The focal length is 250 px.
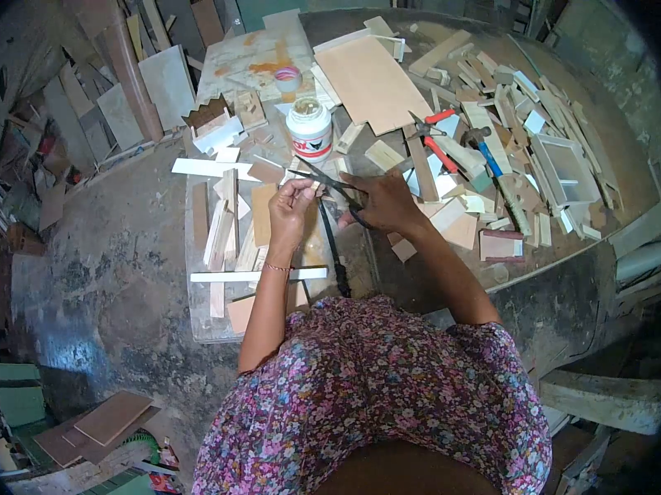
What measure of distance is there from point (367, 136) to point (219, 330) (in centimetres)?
56.2

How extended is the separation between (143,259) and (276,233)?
5.873 ft

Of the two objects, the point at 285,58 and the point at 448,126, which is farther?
the point at 285,58

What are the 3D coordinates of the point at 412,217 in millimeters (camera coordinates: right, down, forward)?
(113, -41, 332)

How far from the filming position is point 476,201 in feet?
1.644

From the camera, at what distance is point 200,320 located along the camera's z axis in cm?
52.7

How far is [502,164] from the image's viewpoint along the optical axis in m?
0.492

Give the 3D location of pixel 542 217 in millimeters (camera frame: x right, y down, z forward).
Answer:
(552, -75, 483)

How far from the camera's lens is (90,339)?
1514 millimetres

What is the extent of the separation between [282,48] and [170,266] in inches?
59.07

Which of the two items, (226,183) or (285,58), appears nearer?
(226,183)

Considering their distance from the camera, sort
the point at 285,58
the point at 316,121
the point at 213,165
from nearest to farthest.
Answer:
the point at 316,121
the point at 213,165
the point at 285,58

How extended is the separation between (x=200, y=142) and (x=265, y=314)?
513 mm

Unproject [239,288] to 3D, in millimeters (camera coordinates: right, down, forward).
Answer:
(-203, 93, 541)

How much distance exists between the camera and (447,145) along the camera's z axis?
0.485 m

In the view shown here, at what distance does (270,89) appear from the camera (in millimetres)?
688

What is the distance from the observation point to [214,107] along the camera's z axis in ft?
1.900

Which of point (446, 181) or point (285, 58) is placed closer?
point (446, 181)

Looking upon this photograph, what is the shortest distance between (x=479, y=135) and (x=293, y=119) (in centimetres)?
44.5

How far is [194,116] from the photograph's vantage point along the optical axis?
57.1cm

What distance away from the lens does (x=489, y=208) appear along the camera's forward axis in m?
0.509

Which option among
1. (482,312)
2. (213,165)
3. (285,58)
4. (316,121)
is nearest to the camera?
(482,312)

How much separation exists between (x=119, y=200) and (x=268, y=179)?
7.083 ft
